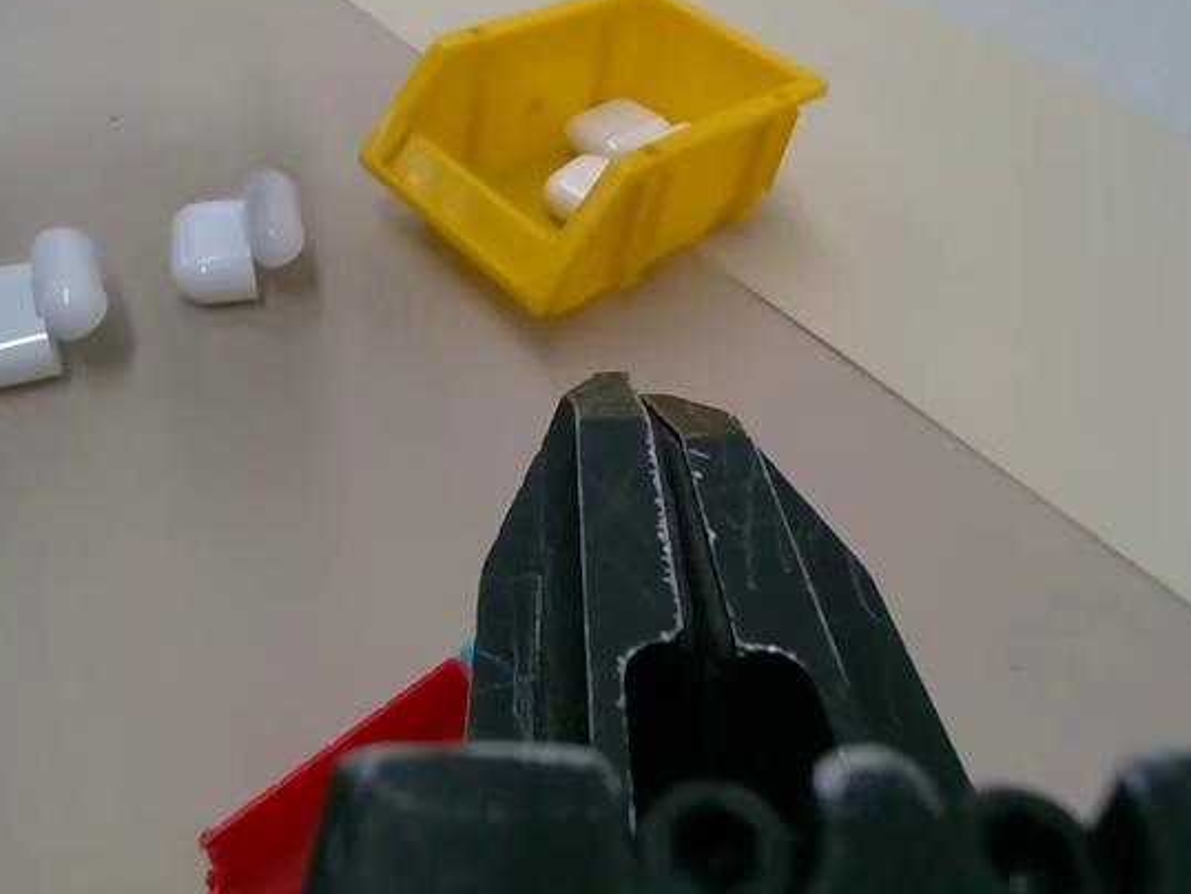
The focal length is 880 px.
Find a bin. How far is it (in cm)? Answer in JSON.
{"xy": [468, 140], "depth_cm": 39.5}
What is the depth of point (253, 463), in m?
0.292
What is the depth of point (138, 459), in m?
0.287
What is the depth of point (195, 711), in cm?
23.4
